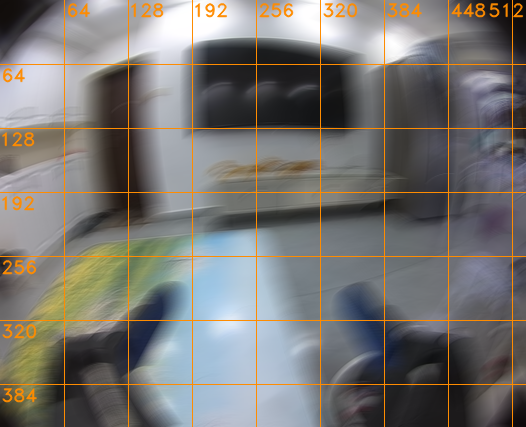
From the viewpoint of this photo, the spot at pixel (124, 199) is 2.2 metres away.
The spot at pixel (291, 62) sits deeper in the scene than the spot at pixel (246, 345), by 1.1 metres.
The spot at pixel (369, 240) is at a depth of 1.4 metres.
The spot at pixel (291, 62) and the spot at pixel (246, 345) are 2.0 metres apart.
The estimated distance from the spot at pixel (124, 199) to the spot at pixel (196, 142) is 1.4 metres.
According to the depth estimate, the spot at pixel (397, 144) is 1.6 metres from the camera.
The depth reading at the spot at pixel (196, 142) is 1.6 metres.
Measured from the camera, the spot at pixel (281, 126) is 1.6 metres away.
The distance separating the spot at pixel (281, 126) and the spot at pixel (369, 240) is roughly 1.2 metres.
